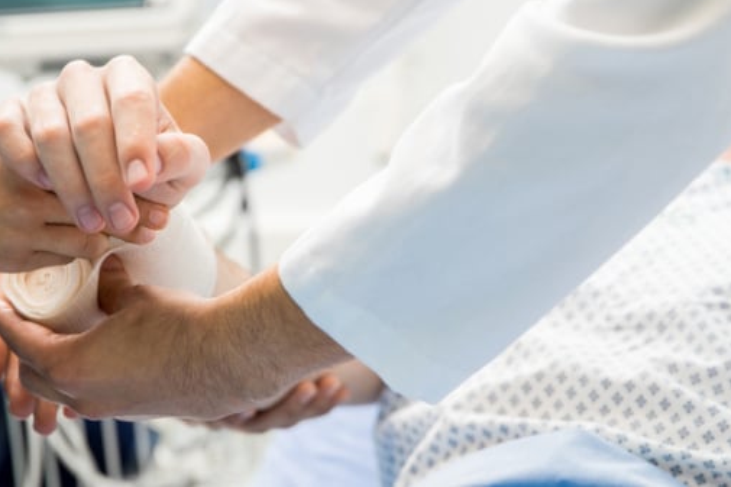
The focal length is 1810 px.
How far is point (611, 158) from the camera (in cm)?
81.1
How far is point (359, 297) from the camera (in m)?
0.84
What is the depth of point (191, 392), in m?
0.90
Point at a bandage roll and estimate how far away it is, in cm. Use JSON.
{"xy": [141, 261], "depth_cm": 95.3}
